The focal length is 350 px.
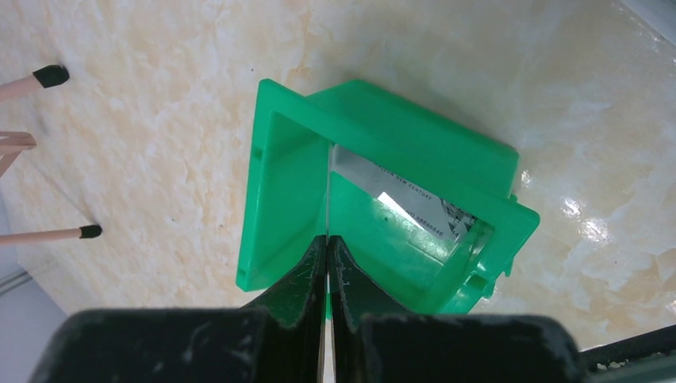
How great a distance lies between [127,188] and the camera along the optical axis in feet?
1.359

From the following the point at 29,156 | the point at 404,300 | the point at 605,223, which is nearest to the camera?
the point at 605,223

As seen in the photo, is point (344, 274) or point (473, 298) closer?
point (344, 274)

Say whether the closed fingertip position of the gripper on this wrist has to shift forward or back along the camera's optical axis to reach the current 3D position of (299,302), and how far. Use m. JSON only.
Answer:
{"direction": "back", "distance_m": 0.071}

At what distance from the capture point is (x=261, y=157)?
16.5cm

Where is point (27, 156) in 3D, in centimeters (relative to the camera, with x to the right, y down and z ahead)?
(-48.7, -5.8, 53.4)

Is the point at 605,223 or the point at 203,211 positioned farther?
the point at 203,211

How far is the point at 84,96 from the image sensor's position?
371 mm

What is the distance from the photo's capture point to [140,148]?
360mm

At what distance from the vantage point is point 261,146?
16.1cm

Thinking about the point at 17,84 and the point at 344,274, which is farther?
the point at 17,84

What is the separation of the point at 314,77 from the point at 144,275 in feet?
1.432

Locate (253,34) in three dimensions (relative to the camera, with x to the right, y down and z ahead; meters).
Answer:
(-0.057, -0.106, 0.230)

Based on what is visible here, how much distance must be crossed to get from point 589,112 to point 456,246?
100 mm

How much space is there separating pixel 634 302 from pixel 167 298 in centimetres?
52.7

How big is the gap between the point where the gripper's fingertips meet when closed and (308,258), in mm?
38

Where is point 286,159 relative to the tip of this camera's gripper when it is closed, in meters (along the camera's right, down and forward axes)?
(-0.023, -0.038, 0.031)

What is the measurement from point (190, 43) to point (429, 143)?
20.8 centimetres

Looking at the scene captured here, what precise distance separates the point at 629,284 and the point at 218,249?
33.8 cm

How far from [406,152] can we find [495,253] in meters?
0.049

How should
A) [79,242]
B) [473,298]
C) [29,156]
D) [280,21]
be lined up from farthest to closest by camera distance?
[79,242] → [29,156] → [280,21] → [473,298]

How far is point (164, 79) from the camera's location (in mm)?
294

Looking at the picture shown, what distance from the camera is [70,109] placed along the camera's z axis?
400mm

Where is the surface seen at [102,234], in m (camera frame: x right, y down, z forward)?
(-0.360, 0.063, 0.521)

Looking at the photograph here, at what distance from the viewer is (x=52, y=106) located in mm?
420

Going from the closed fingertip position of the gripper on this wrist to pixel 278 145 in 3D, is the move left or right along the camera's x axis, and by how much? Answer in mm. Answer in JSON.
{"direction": "left", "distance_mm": 25}

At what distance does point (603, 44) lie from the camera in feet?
0.475
